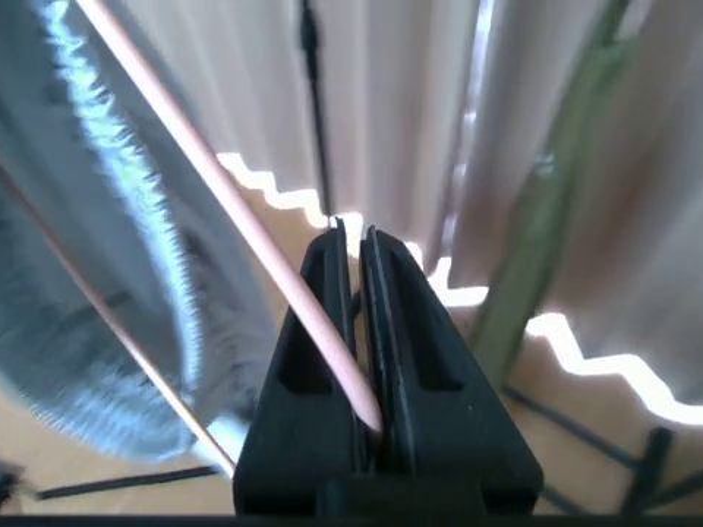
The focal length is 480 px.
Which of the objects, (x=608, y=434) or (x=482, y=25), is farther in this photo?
(x=608, y=434)

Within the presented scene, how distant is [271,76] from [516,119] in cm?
48.0

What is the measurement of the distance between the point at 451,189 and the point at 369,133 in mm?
206

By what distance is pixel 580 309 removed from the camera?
1.099 metres

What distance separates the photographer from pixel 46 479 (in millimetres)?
1065

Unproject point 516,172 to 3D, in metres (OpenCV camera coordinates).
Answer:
(0.296, -0.166, 0.886)

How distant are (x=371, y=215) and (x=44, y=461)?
98.3 centimetres

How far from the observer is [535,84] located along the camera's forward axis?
727mm

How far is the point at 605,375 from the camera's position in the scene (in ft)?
3.640

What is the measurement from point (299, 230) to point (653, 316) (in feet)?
2.825

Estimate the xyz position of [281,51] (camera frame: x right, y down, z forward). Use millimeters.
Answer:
(-132, -401, 897)

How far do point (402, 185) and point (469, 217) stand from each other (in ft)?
0.524

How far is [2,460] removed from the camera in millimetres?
1093

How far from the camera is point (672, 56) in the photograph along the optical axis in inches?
23.99

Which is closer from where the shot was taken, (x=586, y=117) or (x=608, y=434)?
(x=586, y=117)

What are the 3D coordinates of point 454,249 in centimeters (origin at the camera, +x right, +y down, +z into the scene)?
(24.1, -3.3, 115.0)

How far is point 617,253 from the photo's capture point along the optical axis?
913 millimetres

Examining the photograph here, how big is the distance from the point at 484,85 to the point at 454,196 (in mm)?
278

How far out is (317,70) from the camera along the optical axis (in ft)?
2.903

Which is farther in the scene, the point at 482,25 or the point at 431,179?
the point at 431,179

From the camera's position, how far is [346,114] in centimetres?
95.3
